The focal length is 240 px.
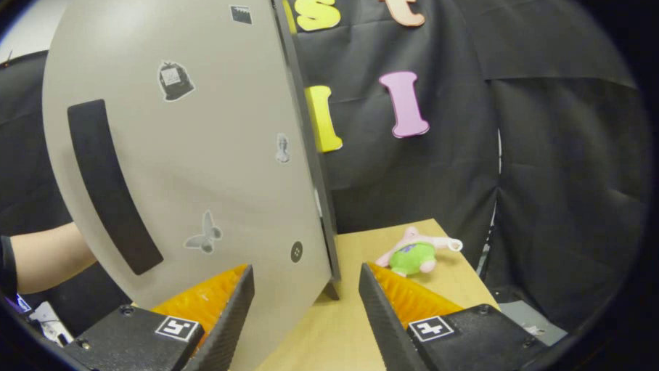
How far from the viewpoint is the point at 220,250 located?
200mm

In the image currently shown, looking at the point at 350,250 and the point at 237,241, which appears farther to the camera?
the point at 350,250

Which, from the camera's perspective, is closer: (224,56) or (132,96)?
(132,96)

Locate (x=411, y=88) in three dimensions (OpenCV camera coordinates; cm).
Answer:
(32.0, -40.5, 77.0)

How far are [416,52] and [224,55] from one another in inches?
31.87

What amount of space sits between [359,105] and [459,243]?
0.625 m

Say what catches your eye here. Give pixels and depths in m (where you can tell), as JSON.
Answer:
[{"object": "cabinet door", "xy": [180, 152], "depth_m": 0.162}, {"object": "tan worktop", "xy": [346, 340], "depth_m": 0.385}, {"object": "long dark handle strip", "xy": [111, 187]}, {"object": "forearm", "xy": [50, 256]}]

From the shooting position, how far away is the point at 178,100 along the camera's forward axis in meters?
0.155

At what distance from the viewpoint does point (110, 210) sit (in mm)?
97

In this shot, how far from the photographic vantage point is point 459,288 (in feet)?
1.486

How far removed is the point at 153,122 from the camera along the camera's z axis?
13.4cm

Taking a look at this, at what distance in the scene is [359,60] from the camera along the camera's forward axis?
0.763 metres

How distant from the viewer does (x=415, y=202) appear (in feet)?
2.975

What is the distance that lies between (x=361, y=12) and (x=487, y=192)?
3.327 feet

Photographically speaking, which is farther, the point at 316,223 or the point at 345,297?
the point at 345,297

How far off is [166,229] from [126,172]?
60mm

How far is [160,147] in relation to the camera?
143 mm

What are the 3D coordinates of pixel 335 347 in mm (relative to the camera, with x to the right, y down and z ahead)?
(25, 379, 371)
